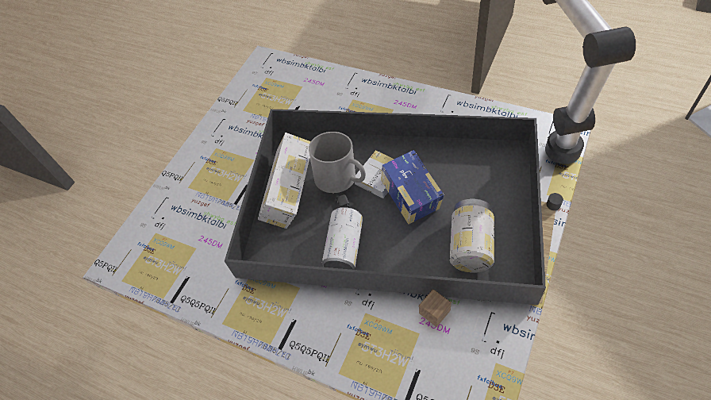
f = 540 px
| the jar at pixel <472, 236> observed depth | 3.3 feet. |
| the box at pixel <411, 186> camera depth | 3.5 feet. |
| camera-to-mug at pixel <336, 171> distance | 3.6 feet. |
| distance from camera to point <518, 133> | 3.9 feet. |
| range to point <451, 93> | 4.4 feet. |
